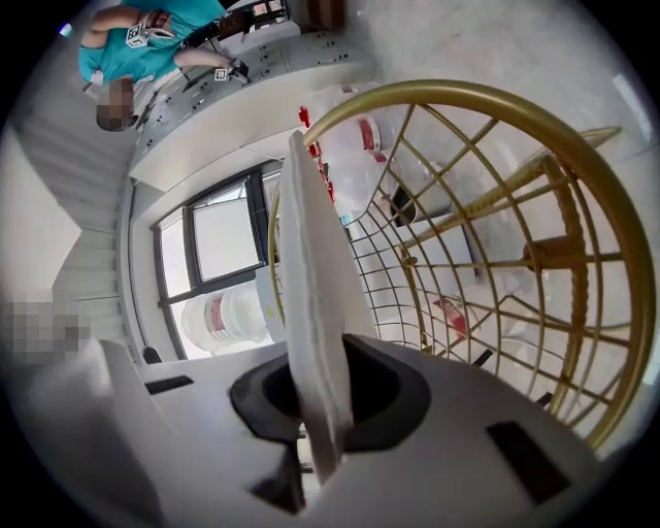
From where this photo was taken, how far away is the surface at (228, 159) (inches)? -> Approximately 37.6 in.
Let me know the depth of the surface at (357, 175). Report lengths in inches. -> Somewhere near 25.6 in.
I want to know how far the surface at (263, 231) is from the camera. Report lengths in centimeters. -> Around 116.9 cm.
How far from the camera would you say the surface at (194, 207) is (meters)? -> I'd estimate 1.234 m.
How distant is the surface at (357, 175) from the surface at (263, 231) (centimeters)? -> About 86.3 cm, straight-line.
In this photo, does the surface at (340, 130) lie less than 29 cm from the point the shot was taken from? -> No
